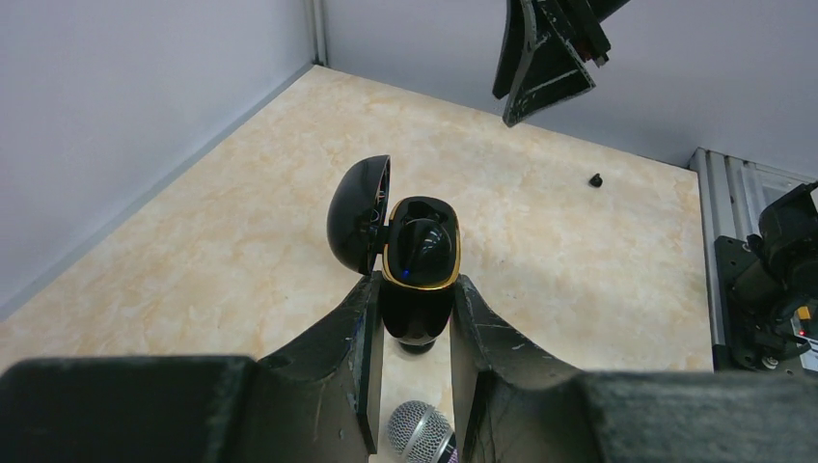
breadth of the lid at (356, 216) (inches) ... 0.6
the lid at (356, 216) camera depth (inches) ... 4.5
